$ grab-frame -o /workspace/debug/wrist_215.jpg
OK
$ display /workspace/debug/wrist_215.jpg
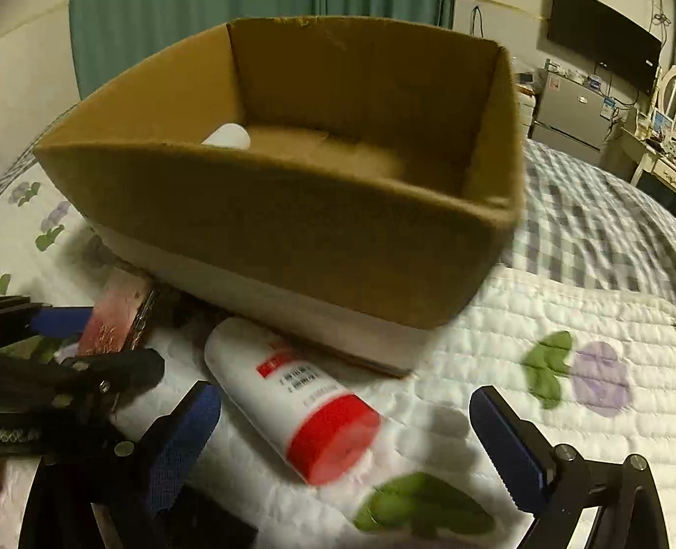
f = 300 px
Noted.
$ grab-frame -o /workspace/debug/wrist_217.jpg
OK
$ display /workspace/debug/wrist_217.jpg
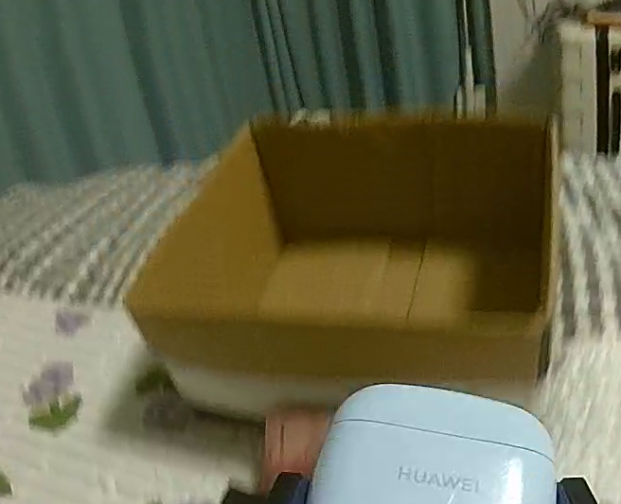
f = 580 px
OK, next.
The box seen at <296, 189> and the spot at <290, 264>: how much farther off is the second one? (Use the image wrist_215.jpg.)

2 cm behind.

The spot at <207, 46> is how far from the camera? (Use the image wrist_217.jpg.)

The spot at <207, 46> sits about 196 cm away.

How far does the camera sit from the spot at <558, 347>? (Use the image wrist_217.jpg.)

It's 34 cm away.

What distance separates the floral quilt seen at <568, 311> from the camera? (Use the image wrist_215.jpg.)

The camera is 13 cm from the floral quilt seen at <568, 311>.

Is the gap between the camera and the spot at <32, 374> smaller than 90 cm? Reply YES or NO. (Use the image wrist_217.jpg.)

YES

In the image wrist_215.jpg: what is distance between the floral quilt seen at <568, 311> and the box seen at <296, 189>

Around 16 cm, point to point.

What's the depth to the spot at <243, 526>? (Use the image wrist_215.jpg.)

It's roughly 8 cm from the lens.

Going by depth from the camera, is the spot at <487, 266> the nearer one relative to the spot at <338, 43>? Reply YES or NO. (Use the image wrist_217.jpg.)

YES

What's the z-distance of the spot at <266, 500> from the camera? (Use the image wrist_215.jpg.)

I'd estimate 8 cm.

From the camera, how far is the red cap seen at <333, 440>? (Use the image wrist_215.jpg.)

Depth: 8 cm.

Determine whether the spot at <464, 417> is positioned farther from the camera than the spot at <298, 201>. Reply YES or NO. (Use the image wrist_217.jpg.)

NO

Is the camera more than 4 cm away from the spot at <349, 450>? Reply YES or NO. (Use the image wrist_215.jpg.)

YES

